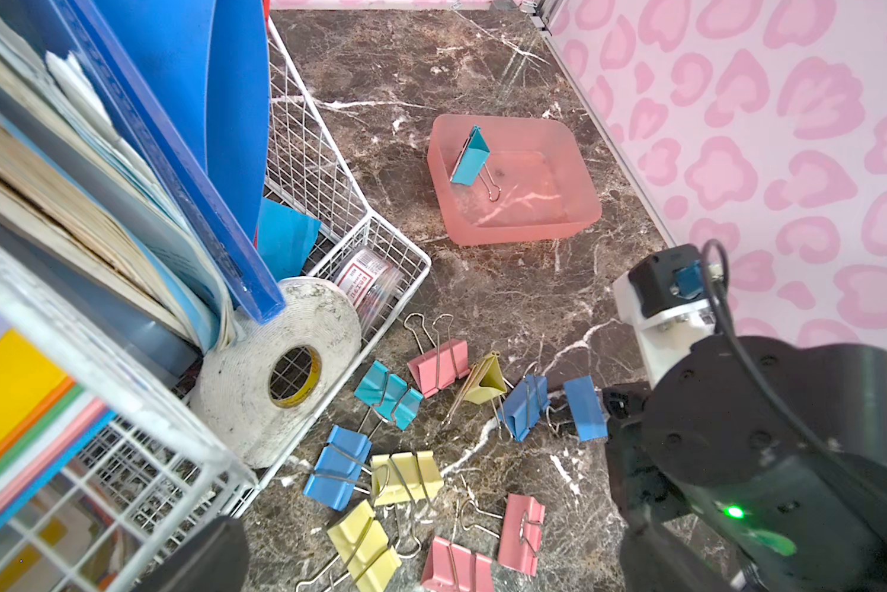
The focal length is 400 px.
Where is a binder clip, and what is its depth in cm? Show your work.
Position in the image: (405, 478)
Opposite edges: (371, 481), (440, 475)
Size in pixels = √((440 - 371)² + (481 - 475)²) = 69 px
True size ≈ 5.5 cm
Depth = focal length · true size / size in pixels = 400 · 5.5 / 69 = 31.9 cm
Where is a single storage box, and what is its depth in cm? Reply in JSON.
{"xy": [517, 228], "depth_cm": 42.5}
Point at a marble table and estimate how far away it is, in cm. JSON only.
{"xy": [493, 289], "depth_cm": 41.0}
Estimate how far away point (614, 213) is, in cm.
50.9
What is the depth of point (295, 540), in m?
0.28
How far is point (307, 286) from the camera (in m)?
0.26
